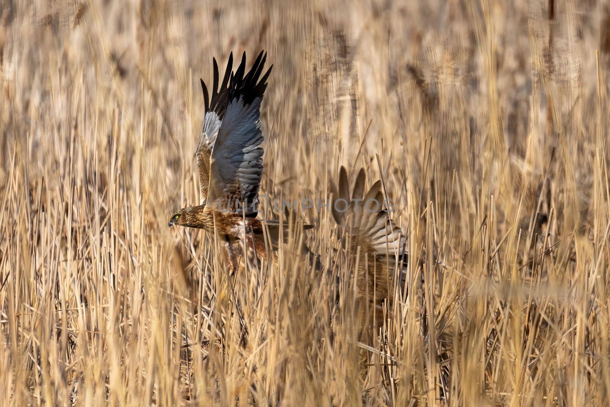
The range from the camera to the bird in flight at (231, 161) is 2.62 m.
